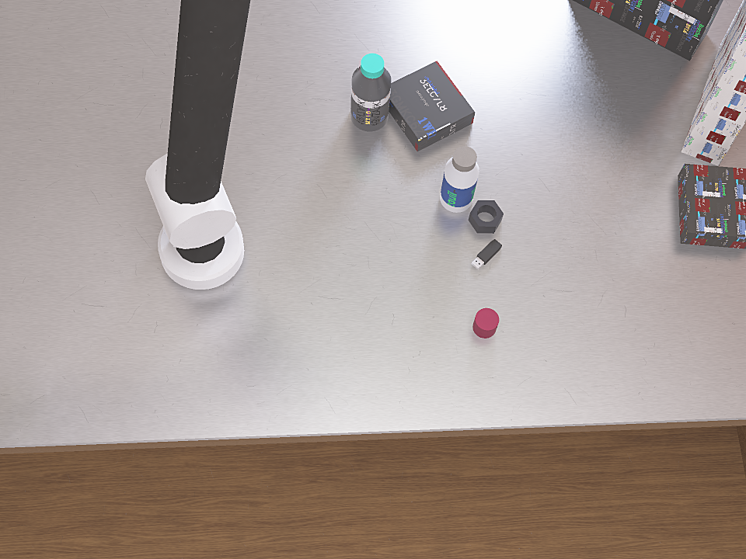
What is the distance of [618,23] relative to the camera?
169.3 centimetres

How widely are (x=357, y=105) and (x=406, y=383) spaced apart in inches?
14.92

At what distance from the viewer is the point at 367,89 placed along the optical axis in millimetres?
1521

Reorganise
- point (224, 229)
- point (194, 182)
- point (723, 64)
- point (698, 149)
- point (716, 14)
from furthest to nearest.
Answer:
point (716, 14)
point (698, 149)
point (723, 64)
point (224, 229)
point (194, 182)

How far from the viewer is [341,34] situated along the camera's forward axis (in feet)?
5.478

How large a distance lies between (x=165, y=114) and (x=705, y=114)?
71.8 centimetres

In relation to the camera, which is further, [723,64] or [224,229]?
[723,64]

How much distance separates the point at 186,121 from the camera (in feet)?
3.951

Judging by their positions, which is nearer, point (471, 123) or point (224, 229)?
point (224, 229)

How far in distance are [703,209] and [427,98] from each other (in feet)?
1.289

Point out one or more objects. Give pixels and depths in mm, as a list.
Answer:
- nut (489,209): 1551 mm

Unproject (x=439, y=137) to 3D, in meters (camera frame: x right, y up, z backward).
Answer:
(0.090, 0.193, -1.594)

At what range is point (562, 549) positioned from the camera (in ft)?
7.569

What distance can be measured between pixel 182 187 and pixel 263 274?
23.5 centimetres

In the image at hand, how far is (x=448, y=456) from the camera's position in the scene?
2.376 metres

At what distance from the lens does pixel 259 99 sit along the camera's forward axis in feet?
5.316

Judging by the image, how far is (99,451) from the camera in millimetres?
2354

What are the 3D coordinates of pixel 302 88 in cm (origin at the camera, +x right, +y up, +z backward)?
(-9.7, 26.5, -163.1)
